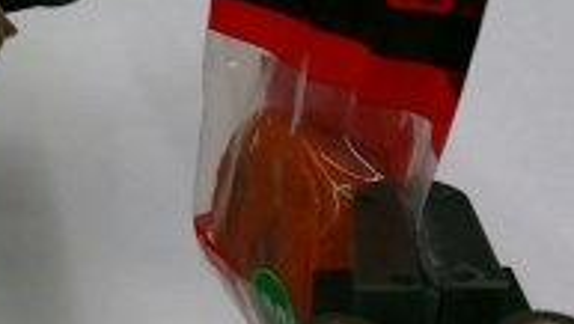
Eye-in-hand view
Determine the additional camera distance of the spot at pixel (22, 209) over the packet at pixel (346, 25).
0.235 meters.
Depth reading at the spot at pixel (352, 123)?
0.111 meters.
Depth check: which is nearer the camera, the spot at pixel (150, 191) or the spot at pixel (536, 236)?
The spot at pixel (536, 236).
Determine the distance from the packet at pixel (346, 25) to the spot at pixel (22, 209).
0.279 meters.
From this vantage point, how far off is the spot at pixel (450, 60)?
0.087 meters.
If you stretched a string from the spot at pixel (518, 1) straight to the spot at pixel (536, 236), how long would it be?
0.240 meters.
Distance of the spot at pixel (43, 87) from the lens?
0.427 meters.
